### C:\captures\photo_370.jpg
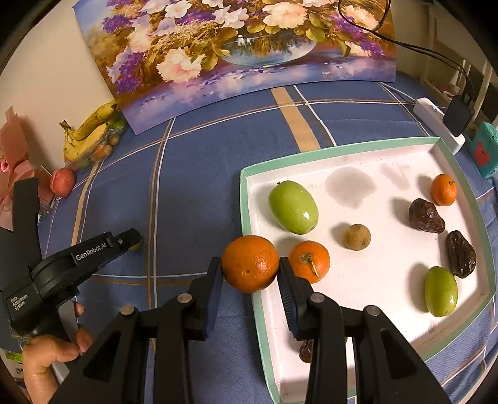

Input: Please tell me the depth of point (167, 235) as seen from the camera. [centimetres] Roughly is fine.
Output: 21 cm
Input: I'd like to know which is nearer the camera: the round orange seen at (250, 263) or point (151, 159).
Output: The round orange seen at (250, 263)
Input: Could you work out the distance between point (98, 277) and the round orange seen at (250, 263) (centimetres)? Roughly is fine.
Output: 26 cm
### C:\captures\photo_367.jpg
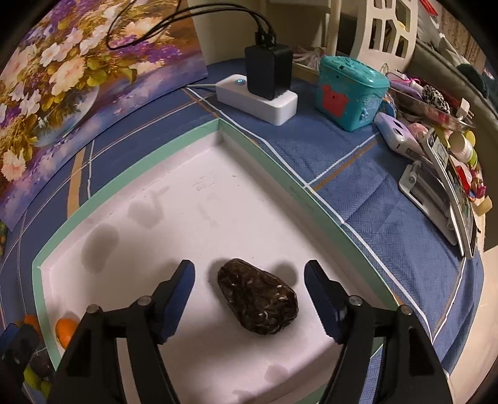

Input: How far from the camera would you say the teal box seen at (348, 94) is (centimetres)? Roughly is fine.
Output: 17 cm
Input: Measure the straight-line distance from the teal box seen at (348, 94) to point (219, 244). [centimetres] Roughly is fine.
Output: 21 cm
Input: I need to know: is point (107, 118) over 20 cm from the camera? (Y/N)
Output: Y
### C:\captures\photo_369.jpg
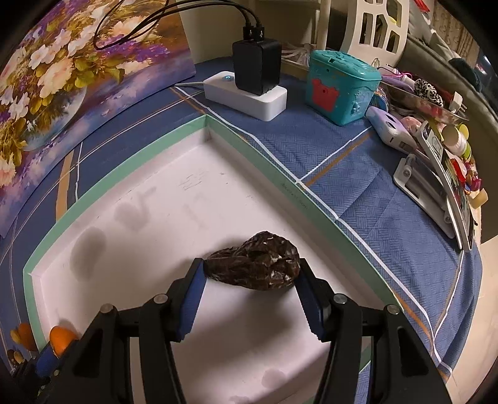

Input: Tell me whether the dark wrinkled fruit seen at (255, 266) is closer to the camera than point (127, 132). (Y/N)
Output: Y
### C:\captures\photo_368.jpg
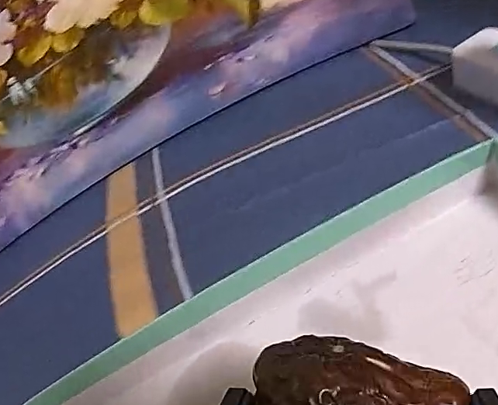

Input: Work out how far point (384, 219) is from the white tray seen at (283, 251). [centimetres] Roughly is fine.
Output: 5 cm
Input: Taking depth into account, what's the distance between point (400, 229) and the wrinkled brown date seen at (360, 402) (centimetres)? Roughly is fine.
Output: 14 cm
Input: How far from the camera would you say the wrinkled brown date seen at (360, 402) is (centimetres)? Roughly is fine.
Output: 10 cm
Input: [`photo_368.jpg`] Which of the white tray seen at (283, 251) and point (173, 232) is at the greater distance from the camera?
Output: Point (173, 232)
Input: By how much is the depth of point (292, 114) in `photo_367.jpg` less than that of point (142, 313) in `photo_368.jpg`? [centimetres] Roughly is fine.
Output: 4 cm
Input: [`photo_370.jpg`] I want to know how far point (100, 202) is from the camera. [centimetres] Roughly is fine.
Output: 27 cm
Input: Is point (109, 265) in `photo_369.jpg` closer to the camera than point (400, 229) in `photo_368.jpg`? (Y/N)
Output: Y
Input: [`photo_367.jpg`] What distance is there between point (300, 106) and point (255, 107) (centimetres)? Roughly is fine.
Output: 7 cm
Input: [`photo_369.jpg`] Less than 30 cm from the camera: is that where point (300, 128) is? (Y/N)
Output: Y
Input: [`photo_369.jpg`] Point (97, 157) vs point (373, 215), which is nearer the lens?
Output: Point (373, 215)
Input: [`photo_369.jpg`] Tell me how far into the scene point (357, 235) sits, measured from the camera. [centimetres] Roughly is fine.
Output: 14 cm
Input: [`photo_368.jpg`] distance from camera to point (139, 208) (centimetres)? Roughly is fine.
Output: 34 cm
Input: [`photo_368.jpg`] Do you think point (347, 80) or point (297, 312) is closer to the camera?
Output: Point (297, 312)
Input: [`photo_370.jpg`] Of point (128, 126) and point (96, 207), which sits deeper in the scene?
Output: Point (128, 126)
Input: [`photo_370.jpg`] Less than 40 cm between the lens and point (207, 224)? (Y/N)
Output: Y
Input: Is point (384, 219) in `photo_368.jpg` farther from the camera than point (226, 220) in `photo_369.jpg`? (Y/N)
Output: Y
